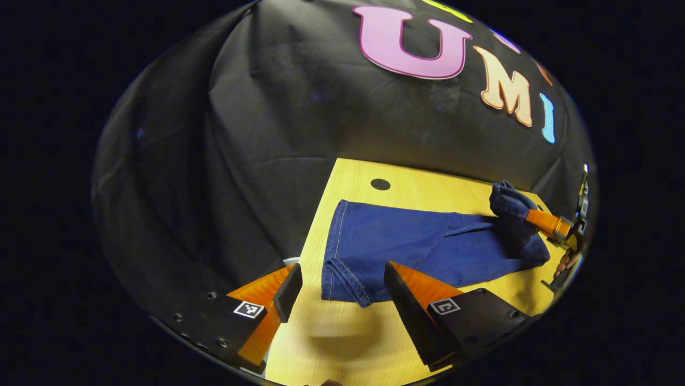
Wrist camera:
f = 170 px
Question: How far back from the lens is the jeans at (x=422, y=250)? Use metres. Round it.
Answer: Close to 0.27 m.

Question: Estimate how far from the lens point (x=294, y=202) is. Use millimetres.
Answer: Around 672 mm.

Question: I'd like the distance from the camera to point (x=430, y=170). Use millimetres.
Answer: The camera is 529 mm from point (x=430, y=170).

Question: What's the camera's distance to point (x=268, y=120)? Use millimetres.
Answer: Maybe 436 mm.

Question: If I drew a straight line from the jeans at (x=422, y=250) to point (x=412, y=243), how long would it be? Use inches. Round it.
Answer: I get 1 in.

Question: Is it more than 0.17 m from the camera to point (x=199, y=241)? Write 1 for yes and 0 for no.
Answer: 1

